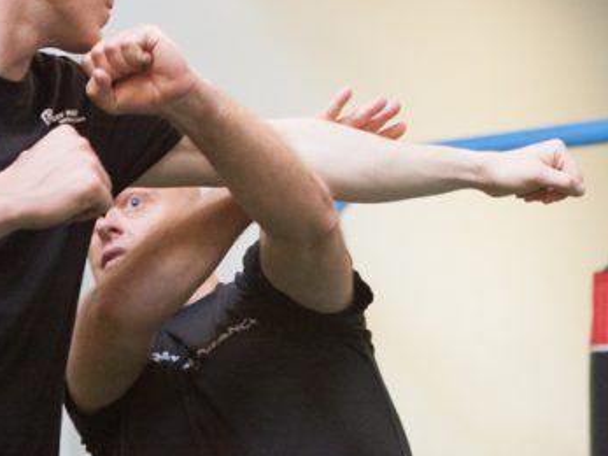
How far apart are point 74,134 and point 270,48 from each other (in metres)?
3.05

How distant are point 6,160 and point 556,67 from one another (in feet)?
14.0

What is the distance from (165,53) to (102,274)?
2.51ft

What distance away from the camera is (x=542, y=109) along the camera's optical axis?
6018 mm

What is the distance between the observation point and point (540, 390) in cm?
579

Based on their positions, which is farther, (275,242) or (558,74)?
(558,74)

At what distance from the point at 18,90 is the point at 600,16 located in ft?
14.7

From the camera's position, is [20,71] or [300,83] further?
[300,83]

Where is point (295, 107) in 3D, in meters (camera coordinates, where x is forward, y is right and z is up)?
(4.96, -0.03, 0.35)

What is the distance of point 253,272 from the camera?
2.47 m

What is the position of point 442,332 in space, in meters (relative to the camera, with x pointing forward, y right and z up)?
(5.36, 0.44, -0.33)

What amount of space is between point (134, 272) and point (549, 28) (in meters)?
3.90

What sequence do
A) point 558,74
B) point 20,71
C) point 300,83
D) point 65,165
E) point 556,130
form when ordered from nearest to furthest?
point 65,165 → point 20,71 → point 556,130 → point 300,83 → point 558,74

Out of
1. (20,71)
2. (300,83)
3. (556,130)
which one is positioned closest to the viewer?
(20,71)

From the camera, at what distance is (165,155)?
93.4 inches

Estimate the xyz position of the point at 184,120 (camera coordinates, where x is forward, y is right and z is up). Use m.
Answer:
(2.01, -0.14, 0.13)

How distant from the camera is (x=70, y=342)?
2383 mm

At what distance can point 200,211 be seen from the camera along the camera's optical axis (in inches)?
96.5

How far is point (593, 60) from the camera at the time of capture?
6.29 meters

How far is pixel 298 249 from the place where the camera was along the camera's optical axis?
228cm

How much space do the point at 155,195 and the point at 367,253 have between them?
2.41 metres

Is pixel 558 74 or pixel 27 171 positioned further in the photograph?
pixel 558 74

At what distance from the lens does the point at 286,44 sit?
16.4ft
